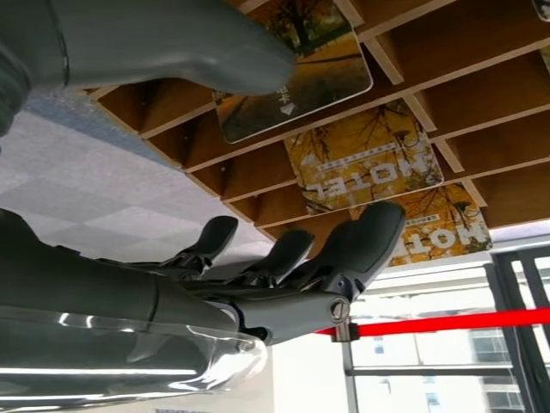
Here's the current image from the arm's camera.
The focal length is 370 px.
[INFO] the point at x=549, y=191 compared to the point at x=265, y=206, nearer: The point at x=549, y=191
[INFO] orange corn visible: 0
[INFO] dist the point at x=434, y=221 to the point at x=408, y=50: 8.1 cm
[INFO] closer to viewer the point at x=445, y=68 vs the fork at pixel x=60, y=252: Not in frame
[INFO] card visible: 1
